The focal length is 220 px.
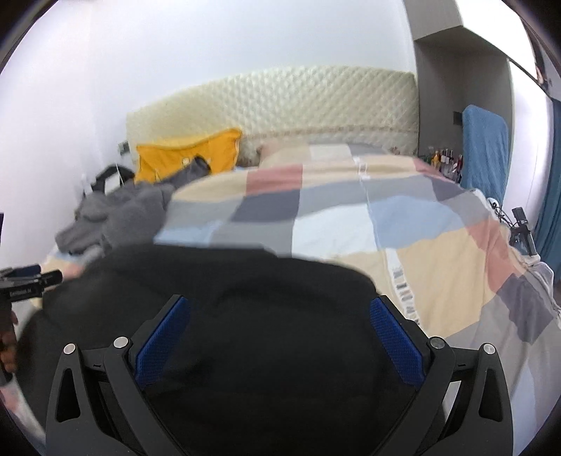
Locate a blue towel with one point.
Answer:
[484, 147]

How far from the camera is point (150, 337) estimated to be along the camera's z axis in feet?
0.239

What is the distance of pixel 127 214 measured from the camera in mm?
511

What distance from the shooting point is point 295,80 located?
33.66 inches

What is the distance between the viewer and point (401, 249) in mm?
379

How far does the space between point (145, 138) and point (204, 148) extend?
484 millimetres

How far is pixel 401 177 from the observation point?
611 millimetres

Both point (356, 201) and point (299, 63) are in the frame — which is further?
point (299, 63)

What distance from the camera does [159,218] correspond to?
573mm

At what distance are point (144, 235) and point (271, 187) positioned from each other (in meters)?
0.409

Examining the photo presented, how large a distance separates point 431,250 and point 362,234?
156mm

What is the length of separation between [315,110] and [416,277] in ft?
2.989

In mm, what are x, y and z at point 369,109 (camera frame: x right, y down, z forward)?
(461, -626, 881)

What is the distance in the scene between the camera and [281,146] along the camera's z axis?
925mm

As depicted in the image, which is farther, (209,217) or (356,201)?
(209,217)

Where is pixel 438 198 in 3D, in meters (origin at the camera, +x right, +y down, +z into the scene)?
(0.477, -0.109, 0.503)

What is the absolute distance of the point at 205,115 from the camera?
964 mm

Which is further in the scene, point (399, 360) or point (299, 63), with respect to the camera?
point (299, 63)
